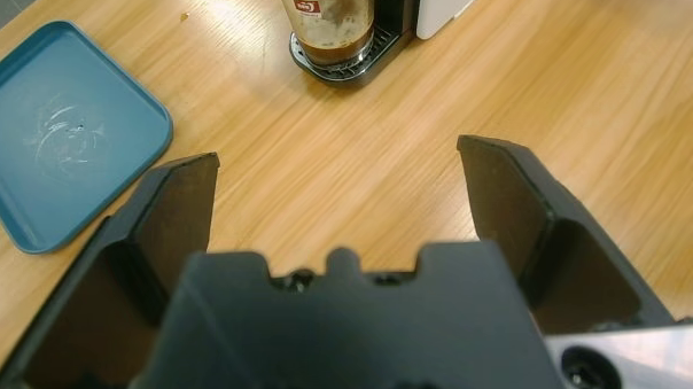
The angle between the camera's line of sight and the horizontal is 72°.
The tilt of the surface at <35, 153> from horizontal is 0°.
